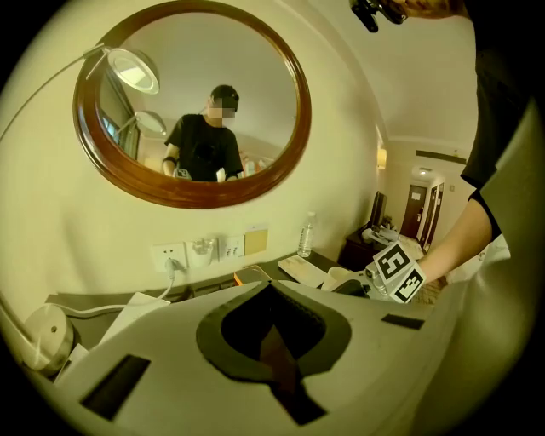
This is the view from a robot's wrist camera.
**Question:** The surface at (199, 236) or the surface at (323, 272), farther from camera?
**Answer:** surface at (323, 272)

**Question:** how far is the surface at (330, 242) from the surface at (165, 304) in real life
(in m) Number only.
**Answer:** 1.022

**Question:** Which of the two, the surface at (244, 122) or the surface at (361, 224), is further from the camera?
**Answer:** surface at (361, 224)

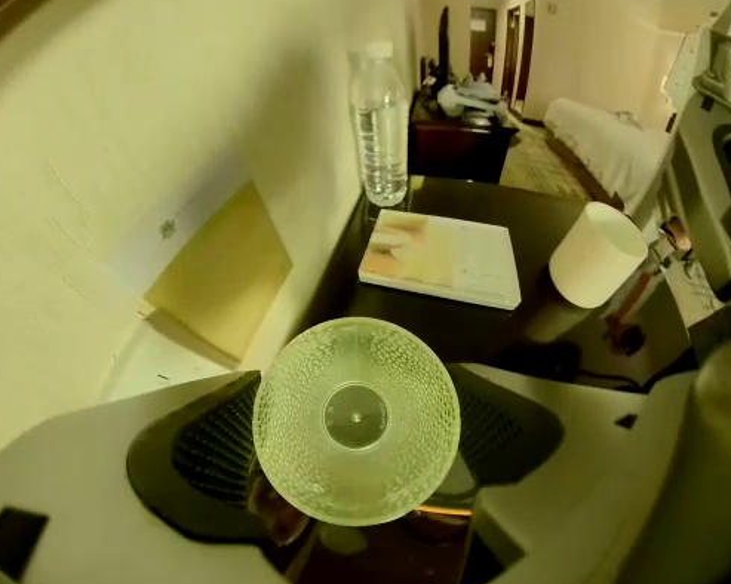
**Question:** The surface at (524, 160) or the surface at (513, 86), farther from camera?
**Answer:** surface at (513, 86)

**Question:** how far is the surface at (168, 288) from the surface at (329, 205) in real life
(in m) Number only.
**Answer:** 0.205

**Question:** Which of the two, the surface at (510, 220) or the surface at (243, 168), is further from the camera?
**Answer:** surface at (510, 220)

